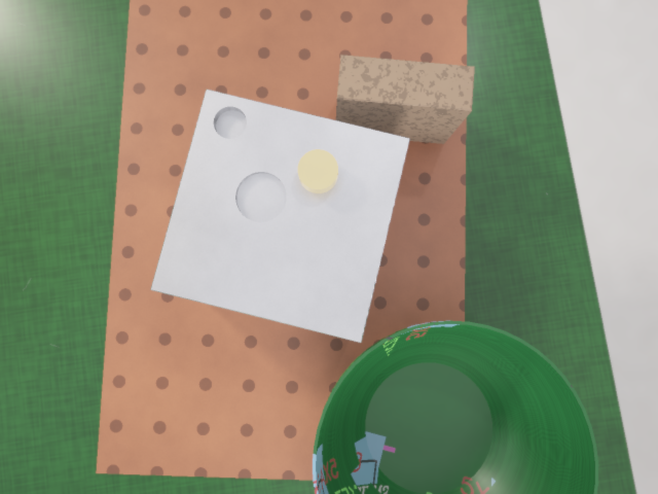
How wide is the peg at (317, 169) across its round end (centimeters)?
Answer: 2
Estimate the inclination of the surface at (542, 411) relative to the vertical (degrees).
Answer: 28
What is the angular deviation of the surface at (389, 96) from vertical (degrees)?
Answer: 89
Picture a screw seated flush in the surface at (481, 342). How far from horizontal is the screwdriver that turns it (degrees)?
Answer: 27
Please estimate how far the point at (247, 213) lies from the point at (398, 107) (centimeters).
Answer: 12
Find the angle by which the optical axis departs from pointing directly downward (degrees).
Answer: 5
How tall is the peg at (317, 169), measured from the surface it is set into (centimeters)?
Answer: 1
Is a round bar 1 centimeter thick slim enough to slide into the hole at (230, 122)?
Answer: Yep.
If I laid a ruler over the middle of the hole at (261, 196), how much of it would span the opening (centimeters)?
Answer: 3
